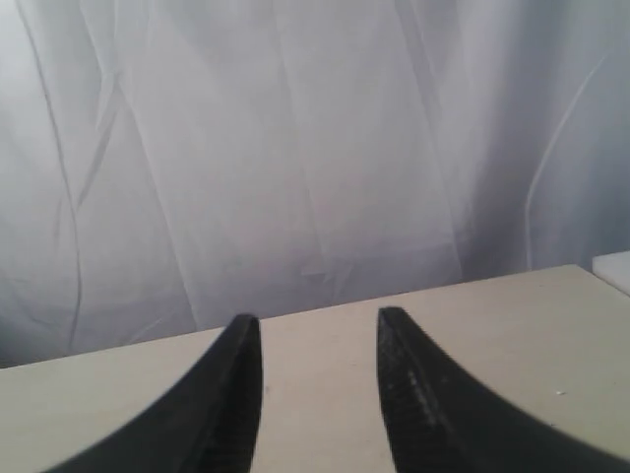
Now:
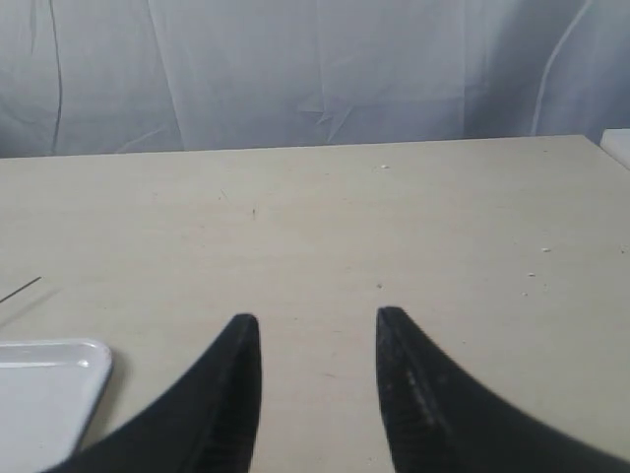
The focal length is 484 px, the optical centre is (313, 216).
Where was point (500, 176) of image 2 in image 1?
[505, 318]
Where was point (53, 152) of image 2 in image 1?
[70, 350]
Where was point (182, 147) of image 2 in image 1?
[195, 325]
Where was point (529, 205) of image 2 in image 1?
[538, 345]
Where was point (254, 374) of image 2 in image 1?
on the gripper
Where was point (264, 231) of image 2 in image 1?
[281, 409]
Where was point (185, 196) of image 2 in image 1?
hidden
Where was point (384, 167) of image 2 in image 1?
hidden
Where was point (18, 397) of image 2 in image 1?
out of view
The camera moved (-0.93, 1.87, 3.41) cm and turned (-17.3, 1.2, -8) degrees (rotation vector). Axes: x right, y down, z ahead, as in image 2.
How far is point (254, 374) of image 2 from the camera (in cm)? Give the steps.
Same point in image 1: it moves with the camera, so can't triangulate
Estimated depth: about 10.8 cm
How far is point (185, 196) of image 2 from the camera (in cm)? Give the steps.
Same point in image 1: hidden, so can't triangulate
Estimated depth: about 57.1 cm
